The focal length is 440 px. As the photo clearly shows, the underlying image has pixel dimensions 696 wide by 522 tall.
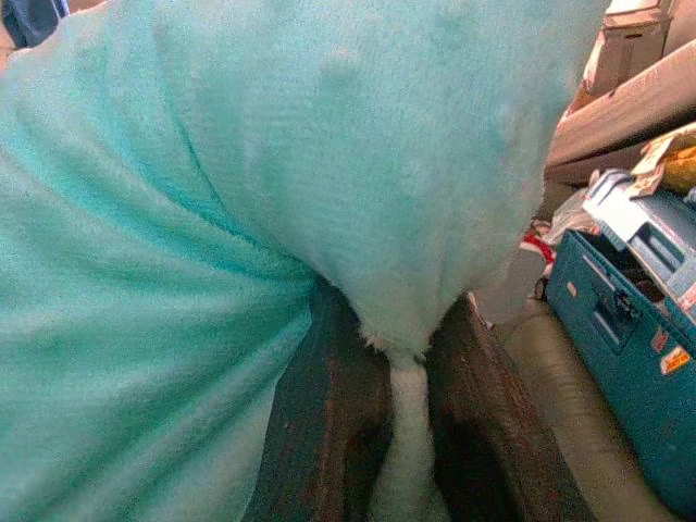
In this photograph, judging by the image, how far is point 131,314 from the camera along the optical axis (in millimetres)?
89

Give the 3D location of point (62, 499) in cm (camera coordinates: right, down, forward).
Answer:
(-5.2, 4.4, 8.1)

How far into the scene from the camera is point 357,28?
0.061m

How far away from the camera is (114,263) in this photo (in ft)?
0.299

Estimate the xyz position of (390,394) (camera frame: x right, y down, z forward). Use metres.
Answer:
(0.006, 0.020, 0.067)

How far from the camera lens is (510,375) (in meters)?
0.066

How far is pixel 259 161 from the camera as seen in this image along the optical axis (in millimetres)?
70

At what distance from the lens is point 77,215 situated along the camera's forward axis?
0.305 feet

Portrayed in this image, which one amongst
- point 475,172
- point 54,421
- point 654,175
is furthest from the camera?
point 654,175

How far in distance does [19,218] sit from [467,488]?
0.328 ft

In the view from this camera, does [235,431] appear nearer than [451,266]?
No

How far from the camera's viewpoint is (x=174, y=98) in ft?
0.279

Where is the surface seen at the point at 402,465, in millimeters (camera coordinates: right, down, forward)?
(8, 32, 68)

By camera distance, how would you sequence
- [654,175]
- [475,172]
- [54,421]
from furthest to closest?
1. [654,175]
2. [54,421]
3. [475,172]

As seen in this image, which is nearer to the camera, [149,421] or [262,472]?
[262,472]

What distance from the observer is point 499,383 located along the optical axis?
0.064 m

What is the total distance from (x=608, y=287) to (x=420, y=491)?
86.9 centimetres

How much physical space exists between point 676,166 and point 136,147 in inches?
40.00

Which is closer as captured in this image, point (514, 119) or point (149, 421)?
point (514, 119)

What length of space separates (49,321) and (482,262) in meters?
0.082

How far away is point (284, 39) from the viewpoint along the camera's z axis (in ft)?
0.210

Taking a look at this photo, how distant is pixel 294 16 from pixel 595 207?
3.416ft
